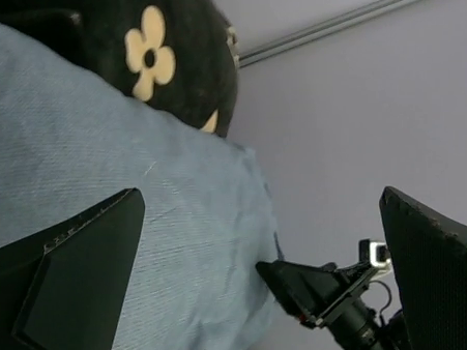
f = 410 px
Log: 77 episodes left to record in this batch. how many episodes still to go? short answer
77 episodes
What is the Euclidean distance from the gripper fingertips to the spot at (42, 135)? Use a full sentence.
The spot at (42, 135) is located 7.2in from the end effector's fingertips.
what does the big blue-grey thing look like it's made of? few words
ribbed soft fabric
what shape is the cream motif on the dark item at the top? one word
flower
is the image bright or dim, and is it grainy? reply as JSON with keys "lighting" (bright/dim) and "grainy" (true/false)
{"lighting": "dim", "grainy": true}
